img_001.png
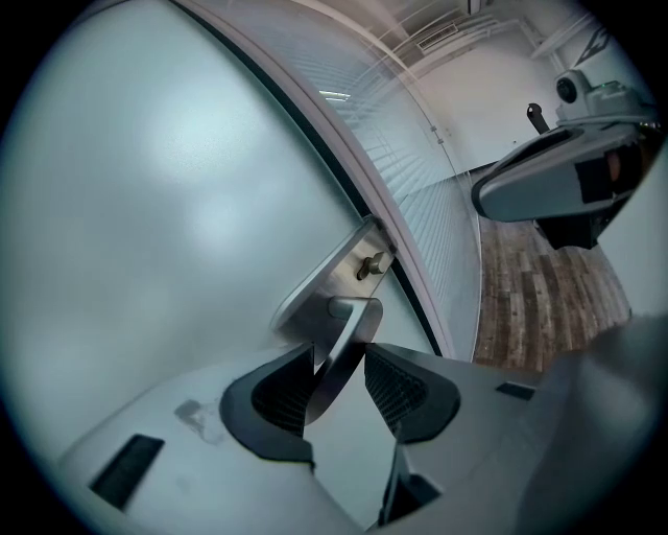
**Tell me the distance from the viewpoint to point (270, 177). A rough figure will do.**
0.14 m from the camera.

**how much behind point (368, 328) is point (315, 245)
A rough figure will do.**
Point (315, 245) is farther by 0.06 m.

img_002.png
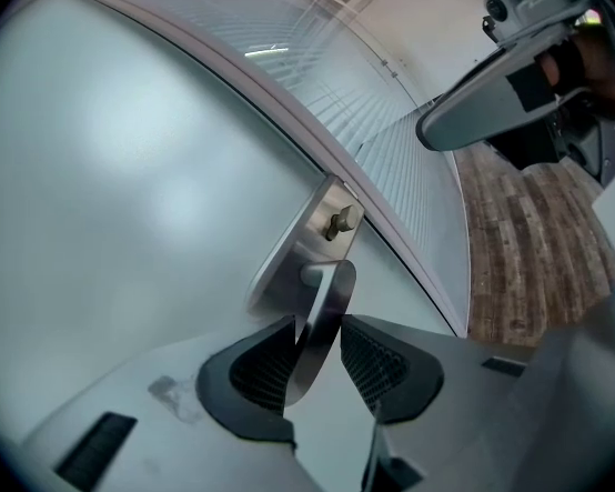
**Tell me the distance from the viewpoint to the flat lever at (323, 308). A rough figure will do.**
That's 0.10 m.

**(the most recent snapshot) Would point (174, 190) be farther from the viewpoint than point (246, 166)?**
No.

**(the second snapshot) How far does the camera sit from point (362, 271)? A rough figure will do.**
It's roughly 0.25 m from the lens.

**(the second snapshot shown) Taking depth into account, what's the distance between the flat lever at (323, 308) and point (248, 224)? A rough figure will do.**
0.11 m or so.

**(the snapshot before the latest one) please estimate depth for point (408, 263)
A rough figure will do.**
Around 0.24 m.

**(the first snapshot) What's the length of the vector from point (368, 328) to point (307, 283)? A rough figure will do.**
Roughly 0.07 m.

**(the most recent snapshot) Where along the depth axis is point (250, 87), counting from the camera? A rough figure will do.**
Around 0.16 m.

